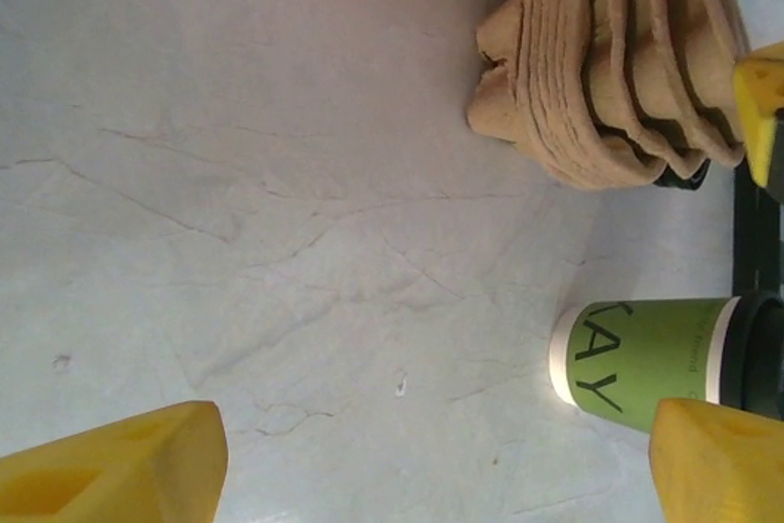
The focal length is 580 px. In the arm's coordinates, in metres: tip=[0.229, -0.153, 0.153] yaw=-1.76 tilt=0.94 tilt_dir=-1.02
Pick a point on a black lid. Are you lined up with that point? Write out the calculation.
Black lid: pixel (771, 353)
Spot straight below the gripper: (135, 356)
Gap right in the image ≈ 0.226 m
Gap up in the image ≈ -0.010 m
Image right, in the arm's axes = (cos(yaw), sin(yaw)) = (cos(-1.76), sin(-1.76)) = (-0.188, -0.982)
Image up, in the arm's axes = (-sin(yaw), cos(yaw)) = (0.982, -0.188)
Move = gap right × image right + gap up × image up = 0.226 × (-0.188, -0.982) + (-0.010) × (0.982, -0.188) = (-0.052, -0.220) m
Target = tip + move = (0.229, -0.153) + (-0.052, -0.220) = (0.177, -0.373) m
Distance to move = √((-0.052)² + (-0.220)²) = 0.226 m
Lined up (within 0.02 m)? 0.226 ≥ 0.02, so no
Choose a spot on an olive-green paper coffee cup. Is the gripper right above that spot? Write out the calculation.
Olive-green paper coffee cup: pixel (741, 353)
Spot straight below the gripper: (135, 356)
Gap right in the image ≈ 0.216 m
Gap up in the image ≈ -0.010 m
Image right, in the arm's axes = (cos(yaw), sin(yaw)) = (cos(-1.76), sin(-1.76)) = (-0.188, -0.982)
Image up, in the arm's axes = (-sin(yaw), cos(yaw)) = (0.982, -0.188)
Move = gap right × image right + gap up × image up = 0.216 × (-0.188, -0.982) + (-0.010) × (0.982, -0.188) = (-0.050, -0.210) m
Target = tip + move = (0.229, -0.153) + (-0.050, -0.210) = (0.179, -0.363) m
Distance to move = √((-0.050)² + (-0.210)²) = 0.216 m
Lined up (within 0.02 m)? 0.216 ≥ 0.02, so no
